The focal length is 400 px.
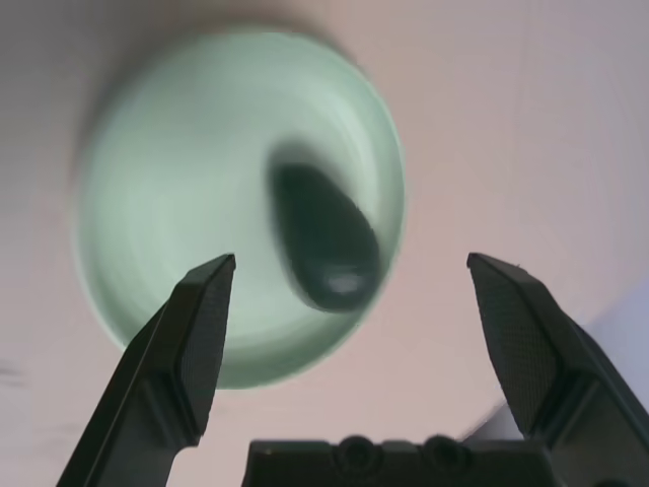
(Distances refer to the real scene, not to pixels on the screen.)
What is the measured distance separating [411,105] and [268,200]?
10.3 cm

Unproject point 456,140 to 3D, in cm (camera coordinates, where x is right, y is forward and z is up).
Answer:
(9.0, 26.1, 6.7)

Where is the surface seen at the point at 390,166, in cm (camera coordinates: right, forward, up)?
(4.2, 23.1, 4.4)

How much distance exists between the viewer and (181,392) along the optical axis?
8.4 cm

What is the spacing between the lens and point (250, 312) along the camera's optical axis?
214mm

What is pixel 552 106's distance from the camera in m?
0.30

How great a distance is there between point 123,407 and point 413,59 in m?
0.22

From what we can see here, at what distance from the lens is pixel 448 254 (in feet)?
0.94

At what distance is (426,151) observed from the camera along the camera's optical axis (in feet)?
0.82

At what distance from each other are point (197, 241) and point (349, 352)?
12.9 centimetres

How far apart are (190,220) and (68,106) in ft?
0.21

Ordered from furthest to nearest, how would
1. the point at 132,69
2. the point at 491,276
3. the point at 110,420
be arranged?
the point at 132,69 > the point at 491,276 > the point at 110,420

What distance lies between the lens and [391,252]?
0.25 meters

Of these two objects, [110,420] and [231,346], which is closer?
[110,420]

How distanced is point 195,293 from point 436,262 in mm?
215

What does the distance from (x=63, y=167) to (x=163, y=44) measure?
0.210 ft

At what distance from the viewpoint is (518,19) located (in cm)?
26.0

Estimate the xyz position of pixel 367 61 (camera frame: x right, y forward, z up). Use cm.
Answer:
(2.5, 20.7, 9.4)

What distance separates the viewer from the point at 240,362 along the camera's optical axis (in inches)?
8.34

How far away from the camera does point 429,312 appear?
0.967ft

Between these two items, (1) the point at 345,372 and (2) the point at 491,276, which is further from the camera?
(1) the point at 345,372

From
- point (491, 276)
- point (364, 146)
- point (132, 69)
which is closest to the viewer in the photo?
point (491, 276)

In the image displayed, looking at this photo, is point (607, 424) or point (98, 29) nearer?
point (607, 424)
